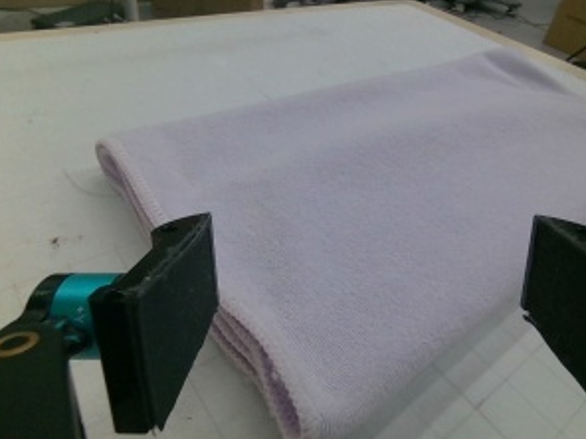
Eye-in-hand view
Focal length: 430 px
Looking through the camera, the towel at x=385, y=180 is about 8.8 inches away.
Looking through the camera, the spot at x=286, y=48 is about 15.7 inches away.
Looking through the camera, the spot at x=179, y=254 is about 3.2 inches away.
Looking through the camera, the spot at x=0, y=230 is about 7.9 inches away.
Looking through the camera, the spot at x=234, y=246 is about 7.2 inches away.
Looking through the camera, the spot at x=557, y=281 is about 3.3 inches away.
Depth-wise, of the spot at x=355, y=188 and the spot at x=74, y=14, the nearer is the spot at x=355, y=188.
